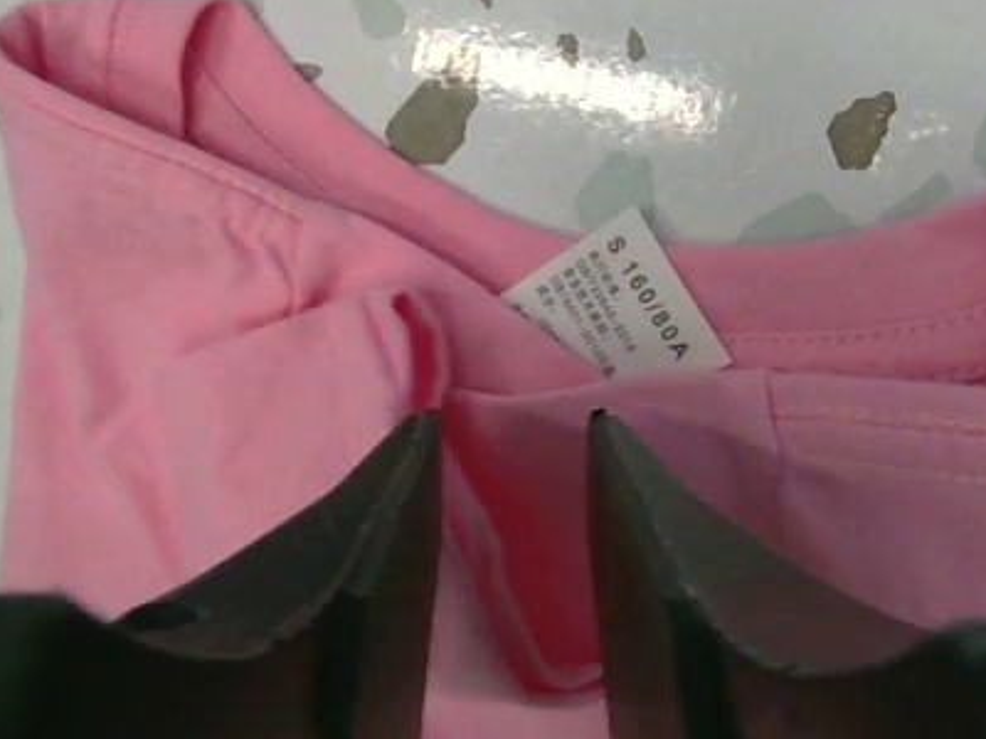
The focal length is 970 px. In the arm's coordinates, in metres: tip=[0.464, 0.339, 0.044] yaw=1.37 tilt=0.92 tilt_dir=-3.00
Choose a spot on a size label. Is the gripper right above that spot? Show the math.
Size label: at (612, 309)
Going straight down, the gripper lands at: (536, 431)
Gap right in the picture ≈ 0.009 m
Gap up in the picture ≈ 0.020 m
Picture right, in the arm's axes = (cos(yaw), sin(yaw)) = (cos(1.37), sin(1.37)) = (0.199, 0.980)
Picture up, in the arm's axes = (-sin(yaw), cos(yaw)) = (-0.980, 0.199)
Move = gap right * picture right + gap up * picture up = 0.009 * (0.199, 0.980) + 0.020 * (-0.980, 0.199) = (-0.018, 0.013) m
New position = tip + move = (0.464, 0.339) + (-0.018, 0.013) = (0.446, 0.352) m
Distance to move = sqrt((-0.018)^2 + 0.013^2) = 0.022 m
Lined up (within 0.02 m)? 0.022 >= 0.02, so no
